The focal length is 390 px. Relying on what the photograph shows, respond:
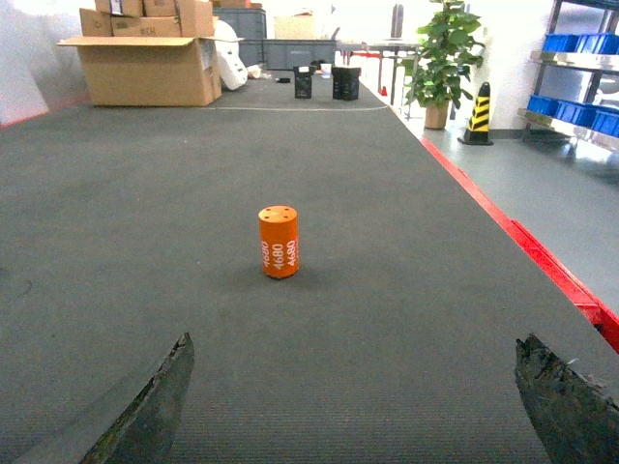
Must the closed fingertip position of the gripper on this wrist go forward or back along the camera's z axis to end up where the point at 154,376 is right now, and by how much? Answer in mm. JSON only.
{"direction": "back", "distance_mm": 22}

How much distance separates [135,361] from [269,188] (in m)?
0.45

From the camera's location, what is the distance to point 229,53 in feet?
6.12

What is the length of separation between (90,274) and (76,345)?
0.13 meters

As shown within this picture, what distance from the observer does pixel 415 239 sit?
0.56 meters

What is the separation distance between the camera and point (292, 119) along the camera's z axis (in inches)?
51.71

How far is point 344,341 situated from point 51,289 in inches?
13.59

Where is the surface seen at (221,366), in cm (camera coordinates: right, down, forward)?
(-8.4, 11.4, 35.0)

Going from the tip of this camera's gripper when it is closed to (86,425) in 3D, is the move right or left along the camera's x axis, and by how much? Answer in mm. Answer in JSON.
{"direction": "left", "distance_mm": 49}

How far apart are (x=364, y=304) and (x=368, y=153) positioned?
1.998ft

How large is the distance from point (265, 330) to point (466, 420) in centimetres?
19.7

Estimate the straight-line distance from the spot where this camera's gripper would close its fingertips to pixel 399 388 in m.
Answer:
0.26

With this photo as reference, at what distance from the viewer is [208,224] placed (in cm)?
60.3

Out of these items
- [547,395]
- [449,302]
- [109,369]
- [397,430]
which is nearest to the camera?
[547,395]

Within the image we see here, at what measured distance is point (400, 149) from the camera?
0.98m

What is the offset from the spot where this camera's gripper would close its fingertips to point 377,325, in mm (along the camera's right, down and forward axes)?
(56, 64, 296)

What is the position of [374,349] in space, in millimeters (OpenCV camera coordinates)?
(57, 103, 367)

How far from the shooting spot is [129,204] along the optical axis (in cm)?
67.4

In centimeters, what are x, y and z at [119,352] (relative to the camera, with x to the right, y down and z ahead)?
(-18.4, 10.6, 36.5)

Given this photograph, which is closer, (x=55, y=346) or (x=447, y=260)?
(x=55, y=346)

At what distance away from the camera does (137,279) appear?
18.41 inches

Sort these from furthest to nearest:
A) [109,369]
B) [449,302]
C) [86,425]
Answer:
[449,302], [109,369], [86,425]

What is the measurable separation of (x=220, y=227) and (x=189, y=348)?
0.50 m

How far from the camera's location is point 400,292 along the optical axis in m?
0.45

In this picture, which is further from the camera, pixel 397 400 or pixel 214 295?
pixel 214 295

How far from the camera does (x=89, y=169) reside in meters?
0.84

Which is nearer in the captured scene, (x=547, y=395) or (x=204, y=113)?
(x=547, y=395)
